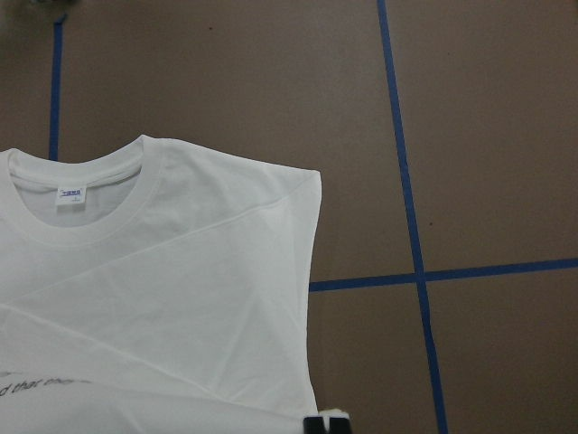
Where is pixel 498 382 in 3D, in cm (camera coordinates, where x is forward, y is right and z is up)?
(42.8, 21.4, -17.2)

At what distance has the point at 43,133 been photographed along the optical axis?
0.480 meters

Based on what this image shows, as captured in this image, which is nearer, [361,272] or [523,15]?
[361,272]

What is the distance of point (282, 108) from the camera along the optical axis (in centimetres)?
49.1

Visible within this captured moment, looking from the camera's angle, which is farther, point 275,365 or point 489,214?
point 489,214

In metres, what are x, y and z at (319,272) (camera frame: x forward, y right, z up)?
(0.451, 0.031, -0.061)

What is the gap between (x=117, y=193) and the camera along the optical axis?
1.527 ft

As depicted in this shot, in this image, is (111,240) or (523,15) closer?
(111,240)

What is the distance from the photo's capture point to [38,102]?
48.8cm

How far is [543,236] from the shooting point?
463 millimetres

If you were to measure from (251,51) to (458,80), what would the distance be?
252mm

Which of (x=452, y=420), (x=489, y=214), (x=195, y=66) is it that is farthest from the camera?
(x=195, y=66)

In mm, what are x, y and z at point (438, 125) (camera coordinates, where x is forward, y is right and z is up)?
(490, 174, 106)

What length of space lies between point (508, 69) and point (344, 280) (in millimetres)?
329

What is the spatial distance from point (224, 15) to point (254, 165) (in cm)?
20.0

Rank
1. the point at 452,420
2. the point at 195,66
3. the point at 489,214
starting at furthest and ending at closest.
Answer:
the point at 195,66 → the point at 489,214 → the point at 452,420

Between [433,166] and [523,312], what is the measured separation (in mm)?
183

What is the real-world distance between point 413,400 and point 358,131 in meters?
0.296

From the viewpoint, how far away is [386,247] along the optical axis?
45.8 centimetres

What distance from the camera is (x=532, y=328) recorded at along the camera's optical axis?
0.441 metres

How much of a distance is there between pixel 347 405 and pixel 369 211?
0.204 meters

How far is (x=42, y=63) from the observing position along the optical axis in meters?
0.499

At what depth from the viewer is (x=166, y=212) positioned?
461mm
